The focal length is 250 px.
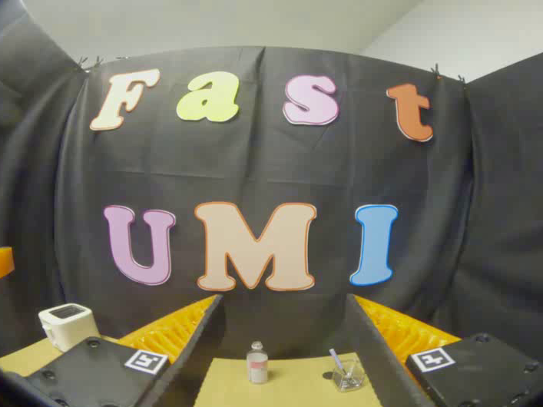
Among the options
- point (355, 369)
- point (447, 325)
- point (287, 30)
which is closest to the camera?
point (355, 369)

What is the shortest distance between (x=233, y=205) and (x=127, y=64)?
0.816 meters

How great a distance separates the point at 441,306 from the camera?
30.21 inches

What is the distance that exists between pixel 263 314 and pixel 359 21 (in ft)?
9.046

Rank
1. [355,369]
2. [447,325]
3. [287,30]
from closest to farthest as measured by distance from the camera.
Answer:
1. [355,369]
2. [447,325]
3. [287,30]

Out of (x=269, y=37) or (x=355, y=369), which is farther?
(x=269, y=37)

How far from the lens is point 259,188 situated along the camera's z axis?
0.766 m

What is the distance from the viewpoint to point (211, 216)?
2.434 ft

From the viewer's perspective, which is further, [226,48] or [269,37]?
[269,37]

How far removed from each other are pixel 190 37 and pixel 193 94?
5.542ft

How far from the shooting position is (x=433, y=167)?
0.801m

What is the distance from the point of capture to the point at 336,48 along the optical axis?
2139 mm

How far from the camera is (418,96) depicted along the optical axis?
0.812 metres

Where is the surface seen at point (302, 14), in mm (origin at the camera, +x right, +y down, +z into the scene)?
(249, -1944, 1601)

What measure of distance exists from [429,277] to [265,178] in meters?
0.746

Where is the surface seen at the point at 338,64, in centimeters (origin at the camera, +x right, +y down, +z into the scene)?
(25.9, -62.9, 81.9)

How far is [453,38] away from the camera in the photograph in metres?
0.905

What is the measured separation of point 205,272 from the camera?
2.405ft

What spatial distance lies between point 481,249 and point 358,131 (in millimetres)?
698

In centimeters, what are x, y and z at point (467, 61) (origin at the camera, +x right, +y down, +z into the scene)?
(110.4, -92.1, 83.8)

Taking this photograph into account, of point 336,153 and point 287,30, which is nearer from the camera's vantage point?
point 336,153

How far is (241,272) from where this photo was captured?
73.9 centimetres

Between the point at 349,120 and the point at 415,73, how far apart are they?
0.491 metres
